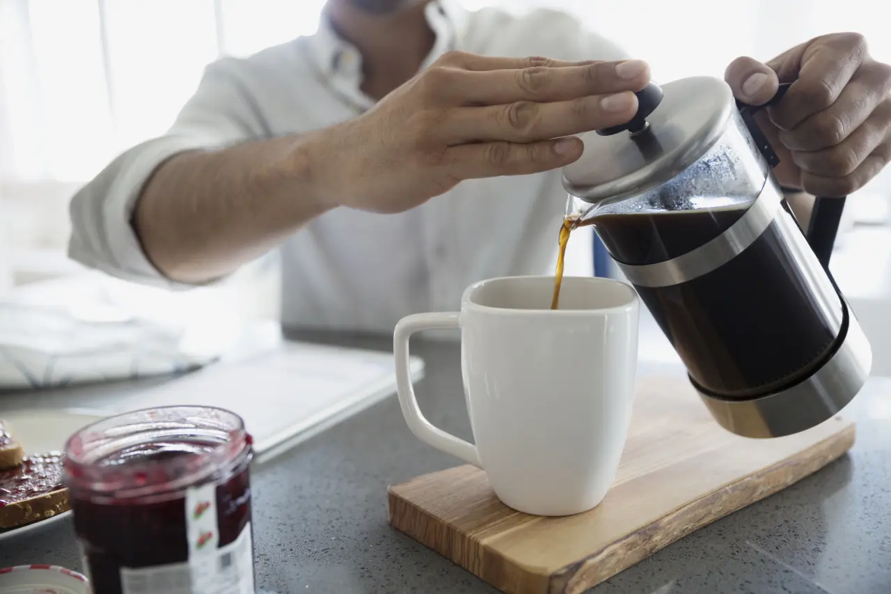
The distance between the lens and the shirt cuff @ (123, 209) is 31 inches.
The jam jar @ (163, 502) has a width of 3 inches.
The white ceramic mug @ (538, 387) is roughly 4 inches across.
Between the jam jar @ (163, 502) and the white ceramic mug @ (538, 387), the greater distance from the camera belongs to the white ceramic mug.
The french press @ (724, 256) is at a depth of 17 inches.
